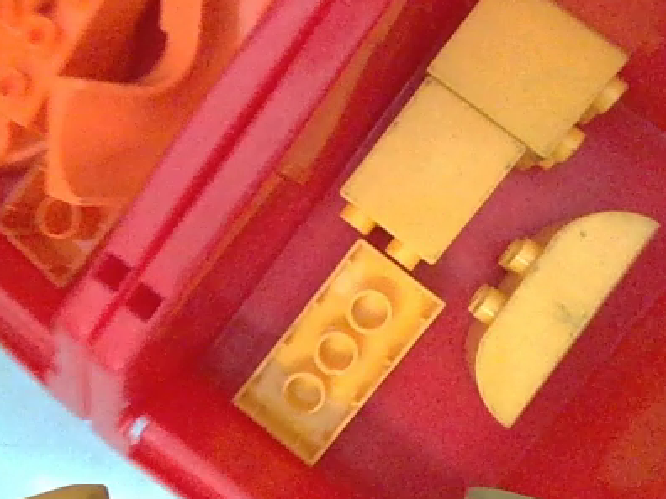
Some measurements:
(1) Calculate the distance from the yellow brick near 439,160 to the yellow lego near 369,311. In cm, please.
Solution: 5.1
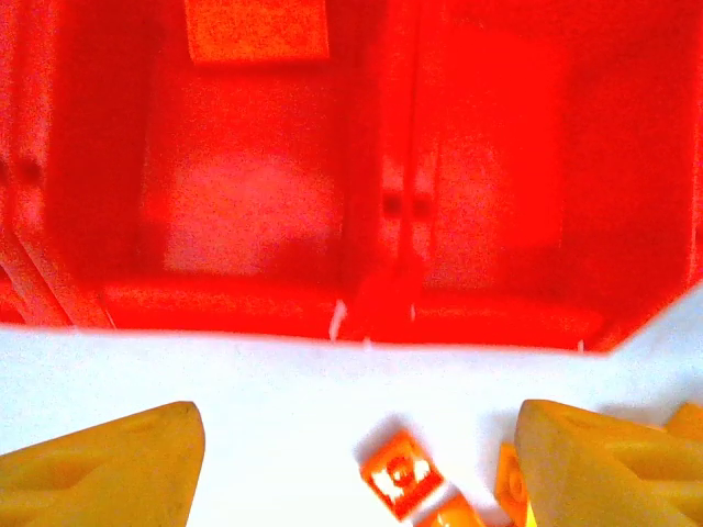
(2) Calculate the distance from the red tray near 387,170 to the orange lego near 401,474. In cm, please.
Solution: 15.6
